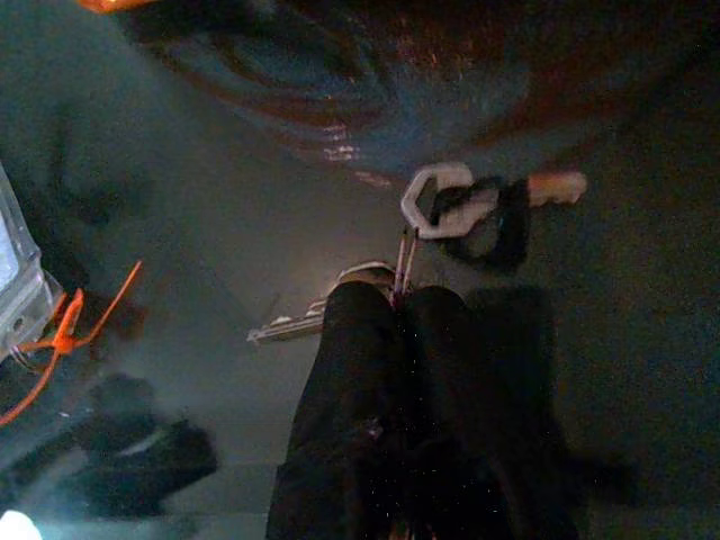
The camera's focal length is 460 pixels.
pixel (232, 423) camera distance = 127 millimeters
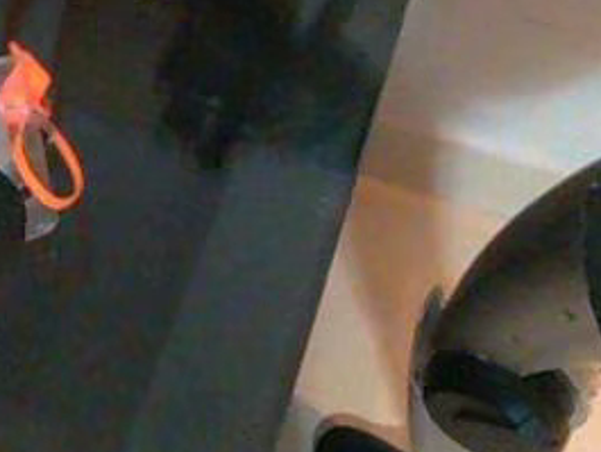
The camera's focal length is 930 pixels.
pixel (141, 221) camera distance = 275 millimeters
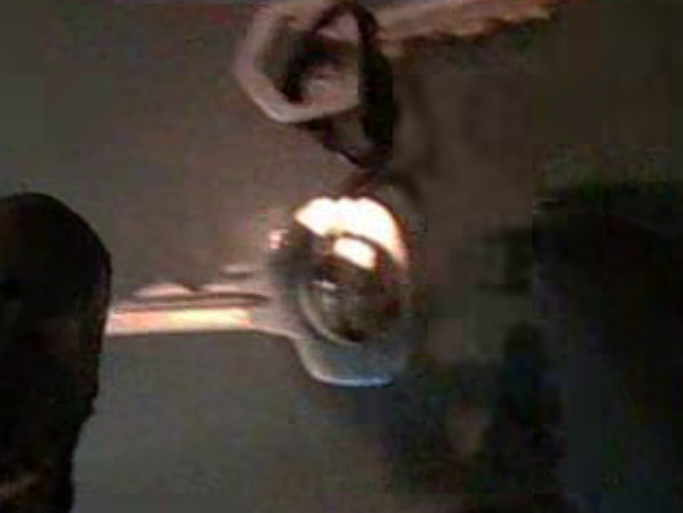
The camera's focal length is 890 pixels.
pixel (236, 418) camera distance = 123 millimeters
